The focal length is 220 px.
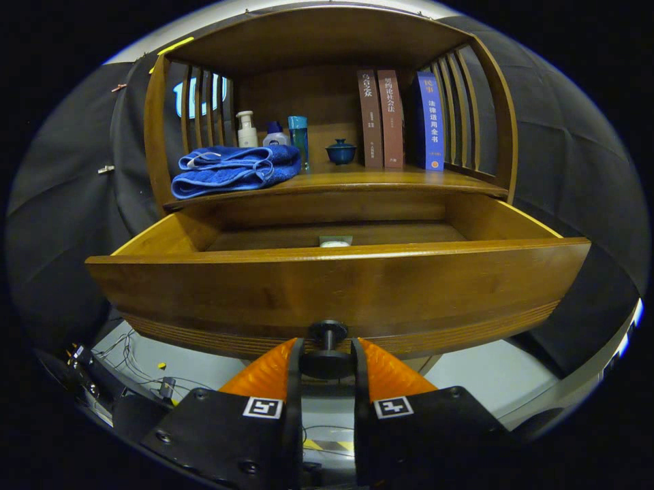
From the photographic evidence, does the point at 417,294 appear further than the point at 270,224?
No

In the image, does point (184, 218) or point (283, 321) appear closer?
point (283, 321)

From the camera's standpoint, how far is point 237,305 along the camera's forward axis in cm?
13.7

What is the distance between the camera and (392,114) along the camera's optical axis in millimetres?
361

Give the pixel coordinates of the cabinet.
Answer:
(331,41)

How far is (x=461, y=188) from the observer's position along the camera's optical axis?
0.257 meters

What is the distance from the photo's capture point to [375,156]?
1.367 feet

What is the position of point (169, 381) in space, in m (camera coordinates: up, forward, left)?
(-0.786, 0.702, 0.815)

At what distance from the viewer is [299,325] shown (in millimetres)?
142

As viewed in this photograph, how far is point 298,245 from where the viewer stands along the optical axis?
14.09 inches

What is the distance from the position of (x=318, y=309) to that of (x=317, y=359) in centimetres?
3.8

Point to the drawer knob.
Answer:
(328,354)

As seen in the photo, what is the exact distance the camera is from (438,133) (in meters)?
0.350

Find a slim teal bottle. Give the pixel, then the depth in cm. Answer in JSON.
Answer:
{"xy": [298, 139], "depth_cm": 43.3}

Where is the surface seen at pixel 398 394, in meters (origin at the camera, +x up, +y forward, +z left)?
(-0.071, 0.069, -0.029)

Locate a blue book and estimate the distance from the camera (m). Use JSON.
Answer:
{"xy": [432, 121], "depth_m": 0.337}

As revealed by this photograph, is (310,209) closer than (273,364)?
No

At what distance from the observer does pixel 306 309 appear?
0.445ft

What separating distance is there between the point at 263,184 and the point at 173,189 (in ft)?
0.486

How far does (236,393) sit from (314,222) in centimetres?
38.0

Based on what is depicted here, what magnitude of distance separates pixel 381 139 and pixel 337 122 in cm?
21.6
